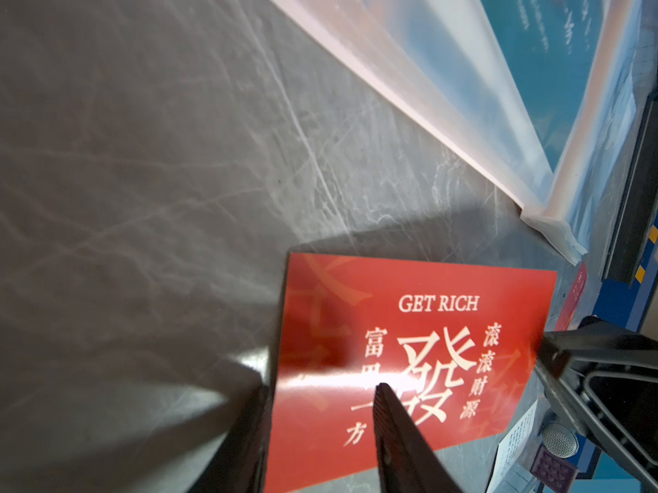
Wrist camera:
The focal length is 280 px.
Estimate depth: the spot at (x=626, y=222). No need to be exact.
Along the camera's viewing axis, the spot at (x=626, y=222) is 20 in out.
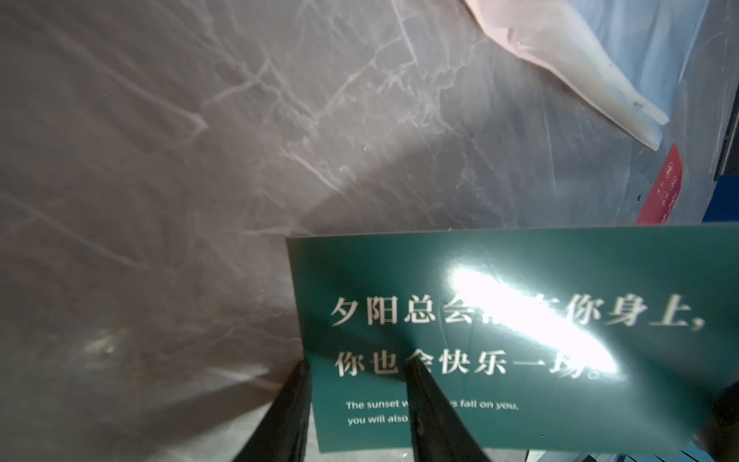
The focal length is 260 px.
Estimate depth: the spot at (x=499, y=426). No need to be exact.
Along the camera's viewing axis, the spot at (x=499, y=426) is 4 in out.
